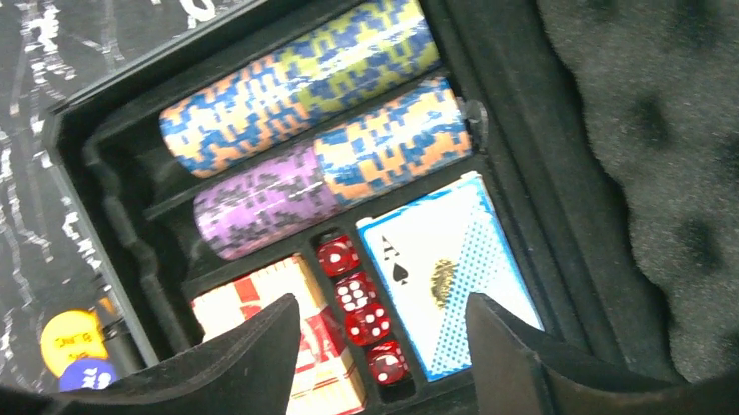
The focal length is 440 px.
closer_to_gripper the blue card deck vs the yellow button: The blue card deck.
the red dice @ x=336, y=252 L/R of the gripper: Left.
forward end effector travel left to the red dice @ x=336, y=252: 2.4 inches.
